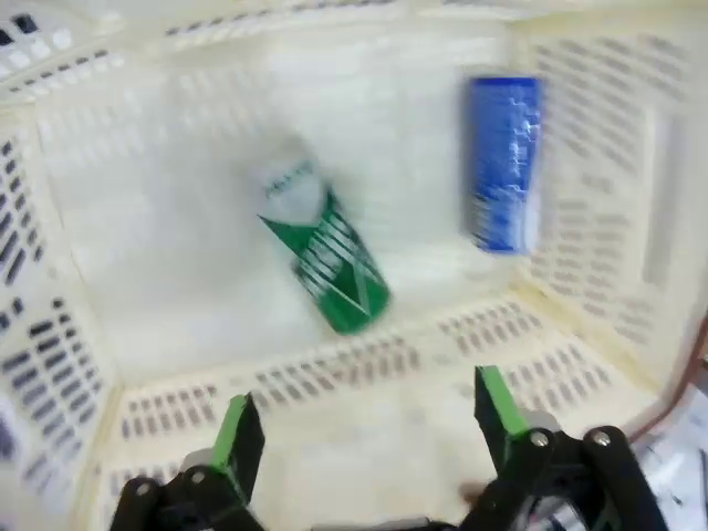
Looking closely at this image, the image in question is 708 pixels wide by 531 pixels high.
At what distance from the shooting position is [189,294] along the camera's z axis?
284 mm

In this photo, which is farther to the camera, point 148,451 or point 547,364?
point 547,364

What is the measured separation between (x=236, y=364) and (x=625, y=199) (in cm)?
31.1

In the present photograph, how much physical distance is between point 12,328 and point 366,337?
262 millimetres

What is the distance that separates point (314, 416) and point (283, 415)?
0.022 metres

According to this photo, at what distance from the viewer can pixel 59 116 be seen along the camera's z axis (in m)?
0.206

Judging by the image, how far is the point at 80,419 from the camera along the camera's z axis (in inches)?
8.35

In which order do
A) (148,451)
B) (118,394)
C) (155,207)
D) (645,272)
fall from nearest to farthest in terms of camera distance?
(645,272)
(148,451)
(155,207)
(118,394)

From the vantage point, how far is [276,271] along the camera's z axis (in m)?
0.295

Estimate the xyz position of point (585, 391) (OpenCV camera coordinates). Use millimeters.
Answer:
(149, 77, 224)

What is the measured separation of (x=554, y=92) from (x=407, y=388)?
235 mm

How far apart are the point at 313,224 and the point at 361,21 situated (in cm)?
14.2

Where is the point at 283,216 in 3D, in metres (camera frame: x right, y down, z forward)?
(-0.048, -0.037, 0.259)

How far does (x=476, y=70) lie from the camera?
269mm

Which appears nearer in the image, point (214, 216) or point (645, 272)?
point (645, 272)

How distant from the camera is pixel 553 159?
0.265 m

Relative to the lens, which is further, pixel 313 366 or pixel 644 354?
pixel 313 366

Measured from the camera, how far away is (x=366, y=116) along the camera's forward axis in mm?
267

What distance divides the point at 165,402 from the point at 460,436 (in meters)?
0.217

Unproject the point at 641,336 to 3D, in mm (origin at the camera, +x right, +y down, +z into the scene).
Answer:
(185, 42, 214)

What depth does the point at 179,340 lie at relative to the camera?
295 mm

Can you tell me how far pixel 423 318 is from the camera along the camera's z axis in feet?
1.116

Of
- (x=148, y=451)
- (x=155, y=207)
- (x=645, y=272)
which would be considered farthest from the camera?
(x=155, y=207)
